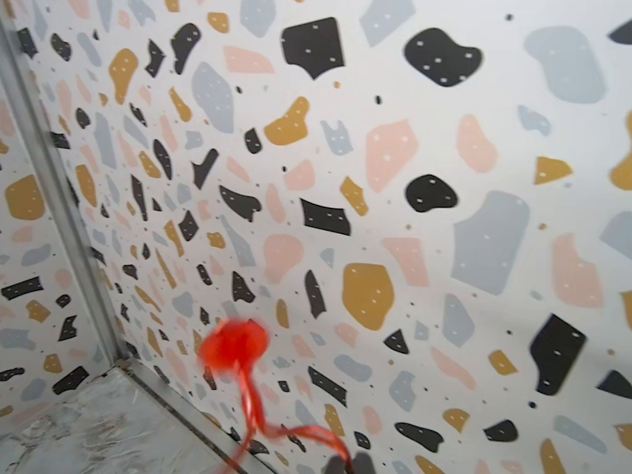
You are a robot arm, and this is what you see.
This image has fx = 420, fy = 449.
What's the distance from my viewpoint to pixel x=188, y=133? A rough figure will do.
44 cm

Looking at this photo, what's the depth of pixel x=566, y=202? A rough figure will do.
22 cm

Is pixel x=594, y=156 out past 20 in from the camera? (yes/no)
No

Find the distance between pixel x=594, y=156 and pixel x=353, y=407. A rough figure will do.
32 cm

